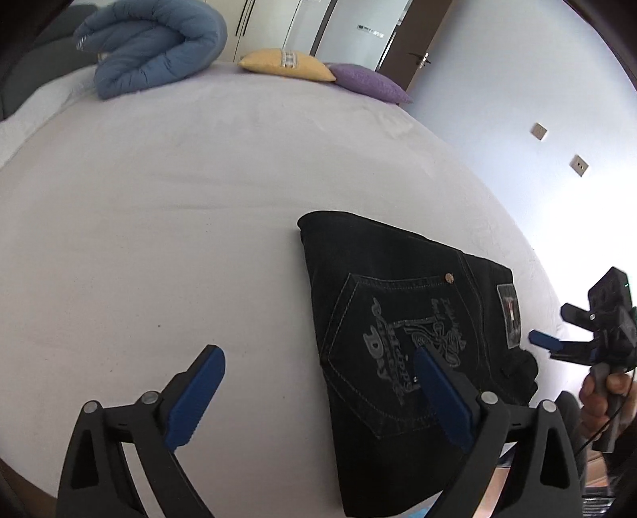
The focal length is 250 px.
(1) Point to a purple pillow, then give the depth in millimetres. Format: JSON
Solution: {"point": [370, 82], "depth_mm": 833}
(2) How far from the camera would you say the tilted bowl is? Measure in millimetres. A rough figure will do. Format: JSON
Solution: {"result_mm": null}
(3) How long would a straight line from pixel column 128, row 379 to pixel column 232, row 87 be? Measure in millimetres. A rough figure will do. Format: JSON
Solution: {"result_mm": 718}
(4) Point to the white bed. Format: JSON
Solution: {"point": [178, 207]}
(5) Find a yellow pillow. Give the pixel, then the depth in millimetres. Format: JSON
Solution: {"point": [286, 65], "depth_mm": 746}
